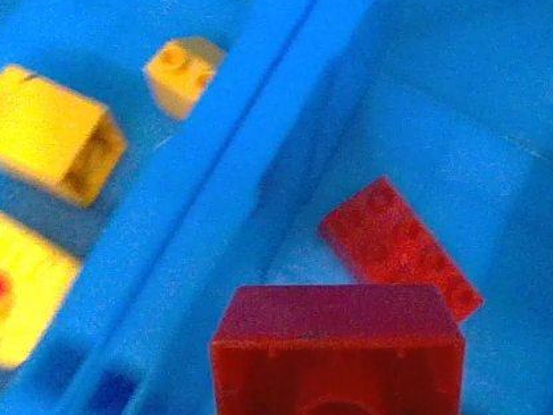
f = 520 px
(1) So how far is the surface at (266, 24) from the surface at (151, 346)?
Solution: Close to 0.072m.
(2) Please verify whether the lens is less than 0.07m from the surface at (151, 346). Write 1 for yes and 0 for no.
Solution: 0
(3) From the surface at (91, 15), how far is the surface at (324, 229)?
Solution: The distance is about 0.139m.
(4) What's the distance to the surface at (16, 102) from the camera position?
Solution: The depth is 0.193m.
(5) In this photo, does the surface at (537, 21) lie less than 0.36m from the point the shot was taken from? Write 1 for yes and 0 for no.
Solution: 1
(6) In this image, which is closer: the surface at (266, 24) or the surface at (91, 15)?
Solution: The surface at (266, 24) is closer to the camera.
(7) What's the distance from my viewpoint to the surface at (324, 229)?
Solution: 0.203m or so.
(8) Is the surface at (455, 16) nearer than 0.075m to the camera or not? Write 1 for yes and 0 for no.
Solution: 0
